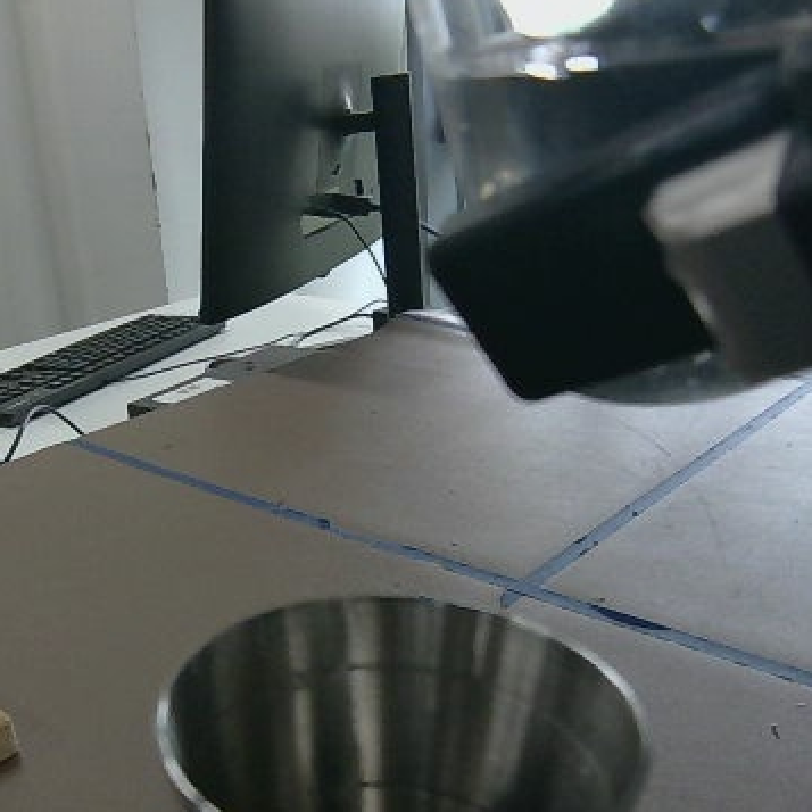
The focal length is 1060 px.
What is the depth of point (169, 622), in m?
0.529
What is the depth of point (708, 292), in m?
0.084
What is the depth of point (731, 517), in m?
0.589
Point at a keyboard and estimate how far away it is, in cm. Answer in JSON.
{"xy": [78, 367], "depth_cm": 133.2}
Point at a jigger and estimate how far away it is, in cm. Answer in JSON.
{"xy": [408, 774], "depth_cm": 15.6}
